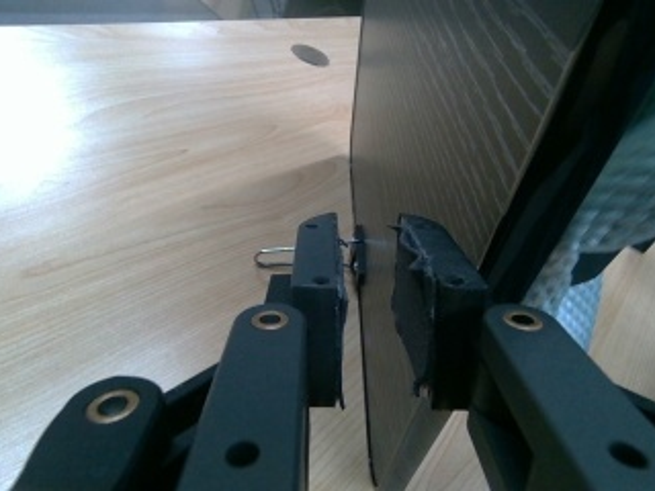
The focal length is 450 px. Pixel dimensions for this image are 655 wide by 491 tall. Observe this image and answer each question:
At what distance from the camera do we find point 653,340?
405mm

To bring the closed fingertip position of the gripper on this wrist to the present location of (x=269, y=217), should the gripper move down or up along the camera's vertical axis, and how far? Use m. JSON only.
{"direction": "up", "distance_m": 0.022}

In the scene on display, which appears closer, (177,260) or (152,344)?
(152,344)

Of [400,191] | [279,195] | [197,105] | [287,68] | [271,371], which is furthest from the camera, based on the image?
[287,68]

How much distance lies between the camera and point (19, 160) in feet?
0.924

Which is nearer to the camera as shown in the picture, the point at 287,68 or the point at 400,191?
the point at 400,191

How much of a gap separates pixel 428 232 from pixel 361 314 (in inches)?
7.59

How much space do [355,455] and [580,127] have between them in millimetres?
216

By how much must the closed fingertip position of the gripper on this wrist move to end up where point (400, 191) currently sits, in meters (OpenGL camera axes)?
(0.023, 0.026, -0.083)

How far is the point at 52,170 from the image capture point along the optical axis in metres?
0.285

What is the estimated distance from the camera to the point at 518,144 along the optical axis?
0.075 meters

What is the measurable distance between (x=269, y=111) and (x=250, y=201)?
13.1cm

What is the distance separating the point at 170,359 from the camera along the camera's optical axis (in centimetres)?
23.4

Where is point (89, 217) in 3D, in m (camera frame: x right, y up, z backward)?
(-0.147, 0.017, -0.272)

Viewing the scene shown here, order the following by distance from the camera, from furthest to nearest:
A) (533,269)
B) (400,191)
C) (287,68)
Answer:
(287,68)
(400,191)
(533,269)

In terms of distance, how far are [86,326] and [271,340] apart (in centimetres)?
19.9

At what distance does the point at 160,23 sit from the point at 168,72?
9.5 centimetres

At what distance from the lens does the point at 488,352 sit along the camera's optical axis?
0.232 ft

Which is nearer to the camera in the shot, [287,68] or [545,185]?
[545,185]

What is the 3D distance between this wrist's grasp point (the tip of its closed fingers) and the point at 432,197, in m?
0.039

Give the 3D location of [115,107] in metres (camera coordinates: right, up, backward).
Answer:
(-0.168, 0.109, -0.348)

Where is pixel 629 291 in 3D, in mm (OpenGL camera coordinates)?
(302, -46, -445)

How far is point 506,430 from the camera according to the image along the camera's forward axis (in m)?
0.070

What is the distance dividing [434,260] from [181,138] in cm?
31.2

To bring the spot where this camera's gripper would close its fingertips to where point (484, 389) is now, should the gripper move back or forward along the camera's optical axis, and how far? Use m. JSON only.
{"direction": "back", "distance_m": 0.038}

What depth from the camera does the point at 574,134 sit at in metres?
0.064

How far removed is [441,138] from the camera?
131 mm
